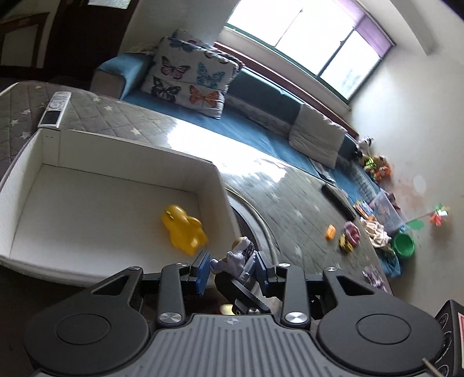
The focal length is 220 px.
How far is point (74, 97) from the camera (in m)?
0.363
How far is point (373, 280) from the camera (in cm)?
45.7
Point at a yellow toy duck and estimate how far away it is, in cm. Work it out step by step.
Pixel: (184, 229)
Edges: (161, 215), (204, 245)
Apparent size = √((204 - 161)² + (245 - 215)²) = 52 px
Physical size ≈ 6.7 cm
Depth = focal length × physical size / apparent size = 220 × 6.7 / 52 = 28.3 cm
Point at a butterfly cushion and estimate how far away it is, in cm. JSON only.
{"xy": [188, 78], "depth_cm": 129.0}
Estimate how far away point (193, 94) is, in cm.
133.6
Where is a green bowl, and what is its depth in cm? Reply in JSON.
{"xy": [404, 245], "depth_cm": 149.5}
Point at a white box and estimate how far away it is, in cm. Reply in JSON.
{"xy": [130, 145], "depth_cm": 26.1}
